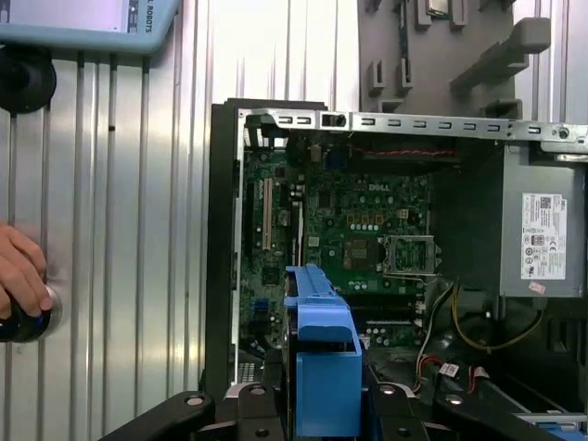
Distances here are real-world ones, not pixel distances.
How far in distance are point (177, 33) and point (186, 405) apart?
48.5 cm

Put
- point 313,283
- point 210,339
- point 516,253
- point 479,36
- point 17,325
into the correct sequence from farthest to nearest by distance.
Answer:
1. point 479,36
2. point 17,325
3. point 516,253
4. point 210,339
5. point 313,283

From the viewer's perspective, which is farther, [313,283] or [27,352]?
[27,352]

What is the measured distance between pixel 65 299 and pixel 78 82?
275 millimetres

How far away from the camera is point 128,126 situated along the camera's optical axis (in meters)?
0.465

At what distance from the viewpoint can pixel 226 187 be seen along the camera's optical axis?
0.297 meters

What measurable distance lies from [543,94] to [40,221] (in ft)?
2.242

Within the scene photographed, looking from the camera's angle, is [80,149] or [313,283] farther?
[80,149]

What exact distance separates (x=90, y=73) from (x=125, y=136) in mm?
92

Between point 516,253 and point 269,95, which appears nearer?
point 516,253

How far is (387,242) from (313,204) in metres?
0.104

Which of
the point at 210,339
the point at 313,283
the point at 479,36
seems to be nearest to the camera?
the point at 313,283

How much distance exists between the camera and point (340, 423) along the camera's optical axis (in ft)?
0.382

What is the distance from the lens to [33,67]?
1.464 ft

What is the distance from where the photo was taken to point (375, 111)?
449 millimetres

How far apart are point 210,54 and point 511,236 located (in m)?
0.406

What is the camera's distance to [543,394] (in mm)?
381

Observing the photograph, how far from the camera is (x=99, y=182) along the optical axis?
0.461 meters

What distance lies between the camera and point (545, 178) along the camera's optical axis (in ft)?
1.088

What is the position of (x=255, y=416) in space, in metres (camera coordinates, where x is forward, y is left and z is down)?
(0.097, 0.010, 0.053)

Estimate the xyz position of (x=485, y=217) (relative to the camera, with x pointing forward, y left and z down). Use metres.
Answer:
(0.355, -0.185, -0.003)

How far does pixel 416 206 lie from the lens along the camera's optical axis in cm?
46.7

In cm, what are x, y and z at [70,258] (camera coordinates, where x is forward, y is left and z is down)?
(45.7, 28.2, 4.7)
